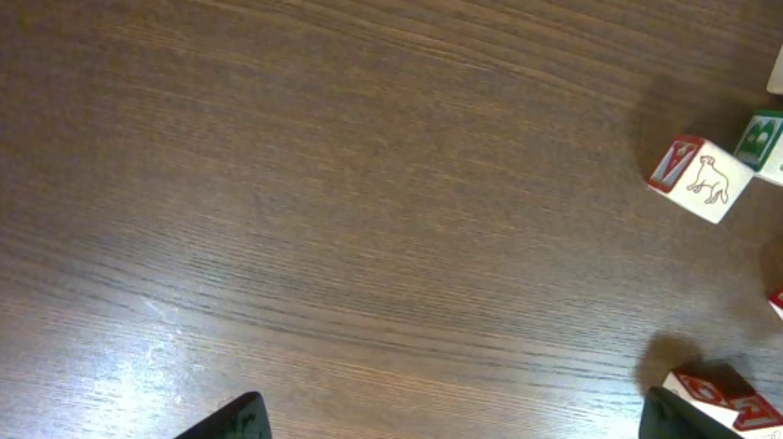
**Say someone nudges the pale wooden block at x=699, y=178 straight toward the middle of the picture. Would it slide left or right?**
left

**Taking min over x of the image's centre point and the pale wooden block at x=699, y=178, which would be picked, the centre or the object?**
the centre

